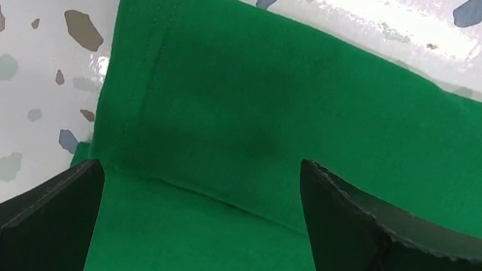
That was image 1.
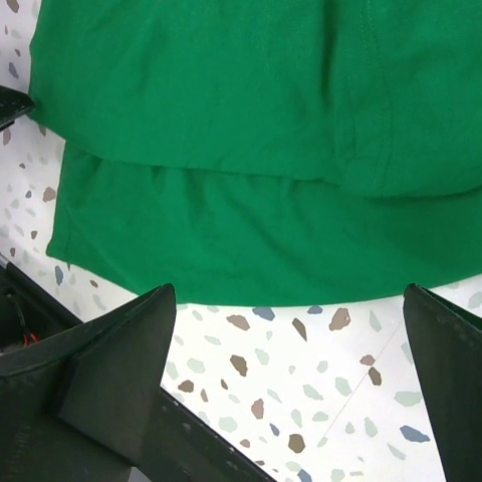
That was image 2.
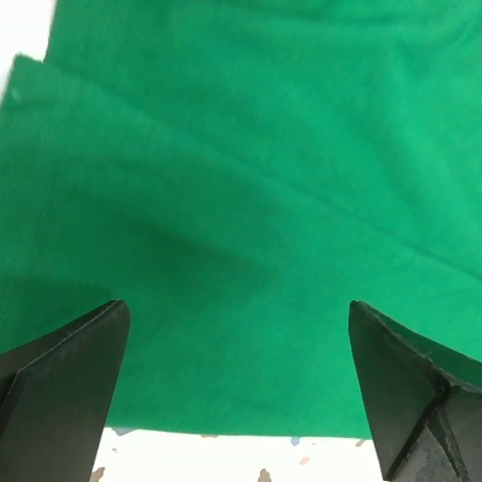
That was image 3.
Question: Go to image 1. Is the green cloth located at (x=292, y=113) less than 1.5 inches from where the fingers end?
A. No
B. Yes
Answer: A

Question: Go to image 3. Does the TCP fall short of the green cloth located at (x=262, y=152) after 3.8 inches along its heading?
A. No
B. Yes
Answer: A

